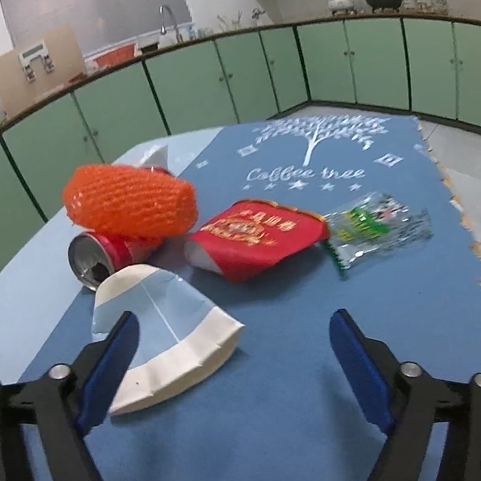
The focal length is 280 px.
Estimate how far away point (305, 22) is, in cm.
174.3
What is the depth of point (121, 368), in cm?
8.8
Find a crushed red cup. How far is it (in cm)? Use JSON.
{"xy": [255, 241], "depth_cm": 17.7}
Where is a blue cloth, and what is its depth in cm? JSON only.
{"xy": [326, 388], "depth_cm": 12.2}
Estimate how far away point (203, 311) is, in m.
0.151
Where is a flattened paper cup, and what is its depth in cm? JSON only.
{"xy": [166, 337], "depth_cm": 14.9}
